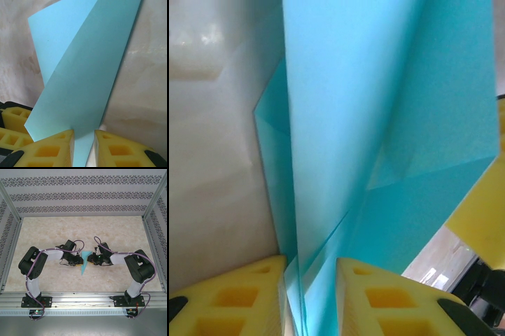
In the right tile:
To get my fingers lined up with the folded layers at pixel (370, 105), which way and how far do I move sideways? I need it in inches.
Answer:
right: 0.8
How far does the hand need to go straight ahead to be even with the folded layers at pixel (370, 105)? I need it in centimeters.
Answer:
2.4
